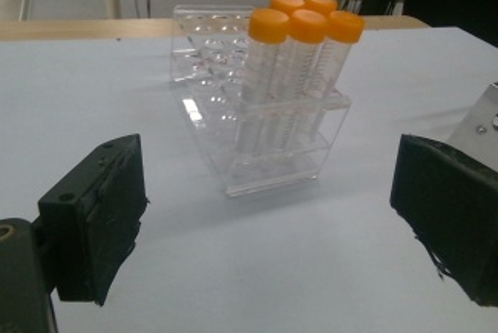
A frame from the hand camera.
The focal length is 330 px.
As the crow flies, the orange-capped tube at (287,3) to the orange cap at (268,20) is 3.0 cm.
